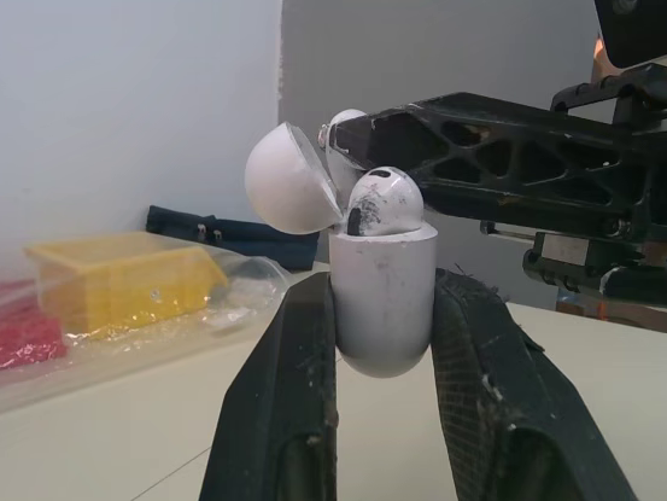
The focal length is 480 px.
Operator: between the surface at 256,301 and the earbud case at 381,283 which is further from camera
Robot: The surface at 256,301.
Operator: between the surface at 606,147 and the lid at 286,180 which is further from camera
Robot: The surface at 606,147.
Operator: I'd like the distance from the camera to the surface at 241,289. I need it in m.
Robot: Roughly 0.607 m.
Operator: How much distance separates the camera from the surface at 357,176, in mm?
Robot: Roughly 97 mm.
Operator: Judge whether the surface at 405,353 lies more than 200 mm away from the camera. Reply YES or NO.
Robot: NO.
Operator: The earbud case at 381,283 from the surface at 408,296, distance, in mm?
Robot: Roughly 5 mm.
